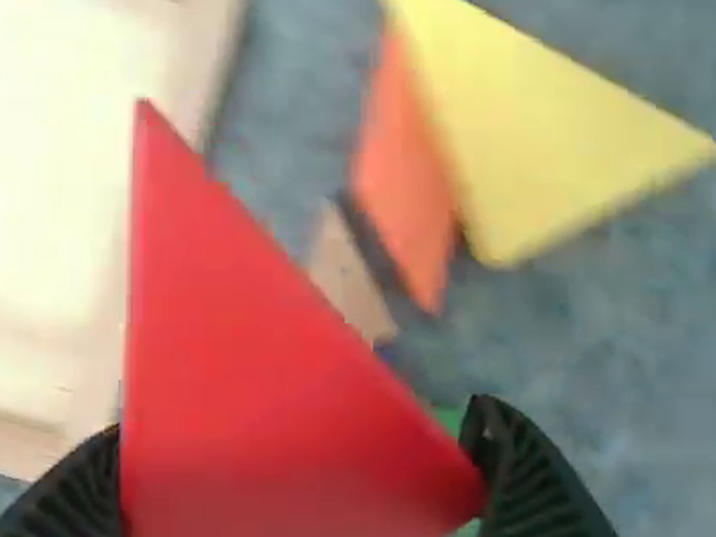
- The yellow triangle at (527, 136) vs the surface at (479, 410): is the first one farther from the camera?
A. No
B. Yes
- B
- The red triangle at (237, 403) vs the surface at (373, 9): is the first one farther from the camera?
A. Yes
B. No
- B
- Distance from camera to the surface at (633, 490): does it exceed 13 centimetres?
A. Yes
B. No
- A
